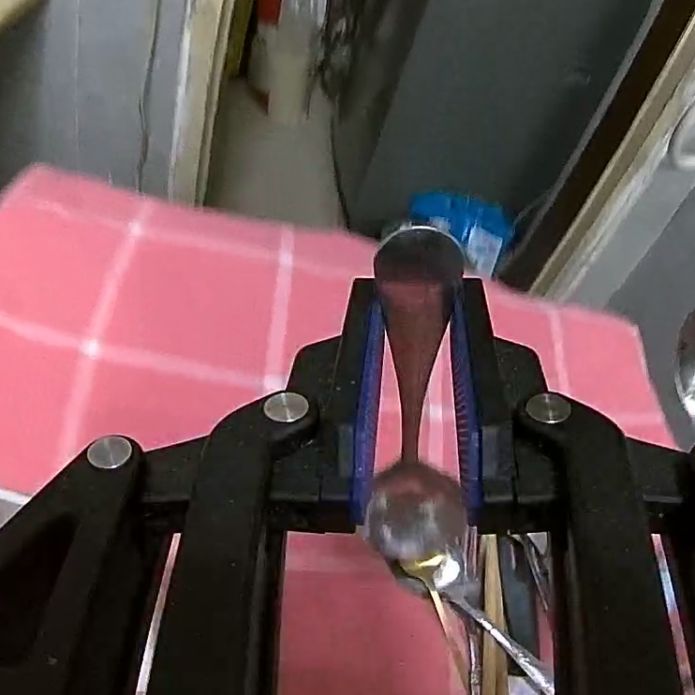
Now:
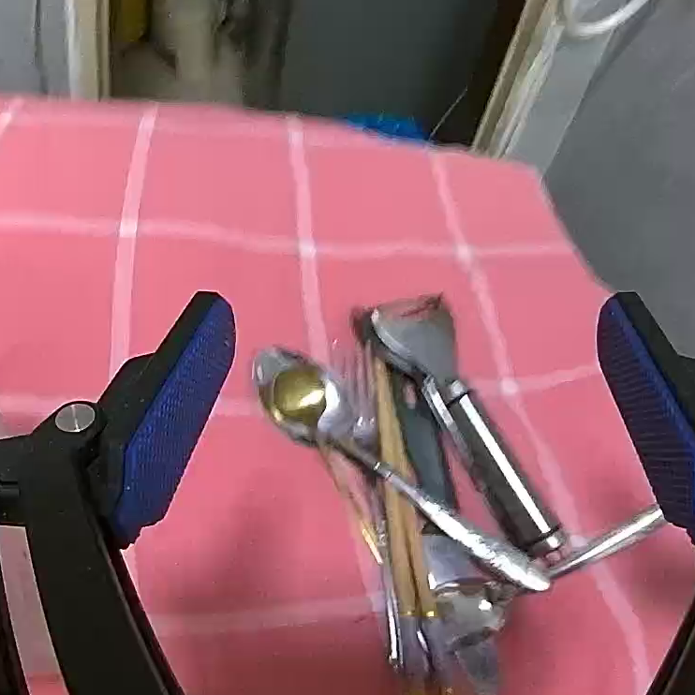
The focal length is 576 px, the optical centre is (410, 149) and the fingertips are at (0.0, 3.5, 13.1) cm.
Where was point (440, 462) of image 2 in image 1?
[532, 618]
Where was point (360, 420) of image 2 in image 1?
[467, 579]
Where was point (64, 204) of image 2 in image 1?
[196, 345]
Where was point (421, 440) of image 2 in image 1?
[517, 599]
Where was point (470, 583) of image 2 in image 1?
out of view
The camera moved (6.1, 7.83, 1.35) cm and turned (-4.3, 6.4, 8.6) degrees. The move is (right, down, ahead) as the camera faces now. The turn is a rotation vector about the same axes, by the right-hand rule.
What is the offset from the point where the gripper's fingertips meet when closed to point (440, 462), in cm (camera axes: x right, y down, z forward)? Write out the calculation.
Same point in image 1: (532, 618)
Lens distortion: too large to triangulate
Depth by eye ≈ 25.0 cm
Right of the camera ≈ 1.5 cm
Down from the camera ≈ 15.2 cm
Offset = (right, down, depth) − fingertips = (1.5, 15.2, 25.0) − (0.0, 3.5, 13.1) = (1.5, 11.7, 11.9) cm
Between the fingers? no
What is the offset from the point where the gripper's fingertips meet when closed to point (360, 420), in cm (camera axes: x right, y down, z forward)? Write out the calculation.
Same point in image 1: (467, 579)
Lens distortion: too large to triangulate
Depth by eye ≈ 25.9 cm
Right of the camera ≈ -2.5 cm
Down from the camera ≈ 13.2 cm
Offset = (right, down, depth) − fingertips = (-2.5, 13.2, 25.9) − (0.0, 3.5, 13.1) = (-2.5, 9.7, 12.8) cm
Between the fingers? no
